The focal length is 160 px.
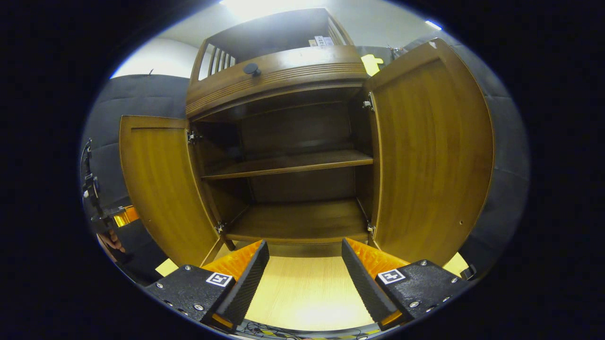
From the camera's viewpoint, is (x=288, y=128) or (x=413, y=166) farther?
(x=288, y=128)

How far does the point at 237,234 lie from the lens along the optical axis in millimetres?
490

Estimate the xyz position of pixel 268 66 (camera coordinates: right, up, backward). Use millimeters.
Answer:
(-92, 319, -292)

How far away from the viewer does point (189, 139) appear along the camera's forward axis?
35.9 cm

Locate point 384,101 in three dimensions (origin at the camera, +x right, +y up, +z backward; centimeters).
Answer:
(16.0, 16.1, -23.4)

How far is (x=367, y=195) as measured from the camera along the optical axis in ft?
1.497

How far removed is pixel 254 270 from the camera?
0.092 m

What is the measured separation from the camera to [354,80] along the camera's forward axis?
0.927ft

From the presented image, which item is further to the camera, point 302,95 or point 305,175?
point 305,175

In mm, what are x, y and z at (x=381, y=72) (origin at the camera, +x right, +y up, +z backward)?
(145, 217, -193)

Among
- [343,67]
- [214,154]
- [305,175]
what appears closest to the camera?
[343,67]

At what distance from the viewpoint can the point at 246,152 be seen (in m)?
0.671

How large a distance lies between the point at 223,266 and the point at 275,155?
60.4 cm

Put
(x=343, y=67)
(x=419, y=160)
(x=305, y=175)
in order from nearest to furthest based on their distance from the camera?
(x=419, y=160), (x=343, y=67), (x=305, y=175)

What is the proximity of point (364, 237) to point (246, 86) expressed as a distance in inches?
23.89

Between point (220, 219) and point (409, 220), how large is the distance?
576 mm

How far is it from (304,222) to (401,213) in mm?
382

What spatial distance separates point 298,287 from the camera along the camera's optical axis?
1.091 feet

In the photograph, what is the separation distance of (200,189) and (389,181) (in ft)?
1.742

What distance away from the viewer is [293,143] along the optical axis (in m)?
0.632

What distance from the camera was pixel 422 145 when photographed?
16.3cm

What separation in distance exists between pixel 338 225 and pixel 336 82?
49.8 centimetres

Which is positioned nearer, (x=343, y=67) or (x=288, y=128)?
(x=343, y=67)
